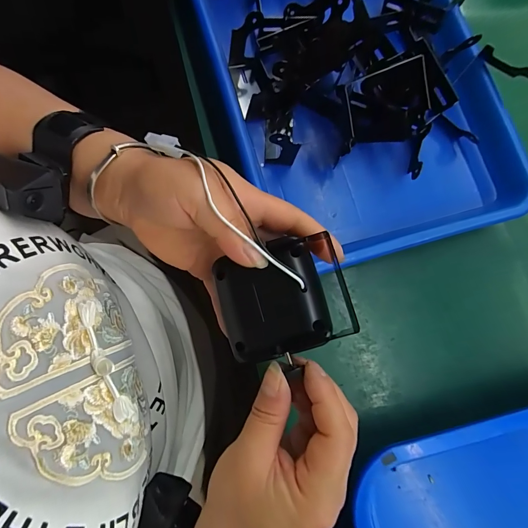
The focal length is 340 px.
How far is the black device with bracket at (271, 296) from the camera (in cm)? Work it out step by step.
Edge pixels: (222, 315), (344, 278)
True size ≈ 7.8 cm
Size in the image = √((344 − 222)² + (315 − 278)²) = 127 px
Depth = focal length × true size / size in the image = 340 × 7.8 / 127 = 20.9 cm
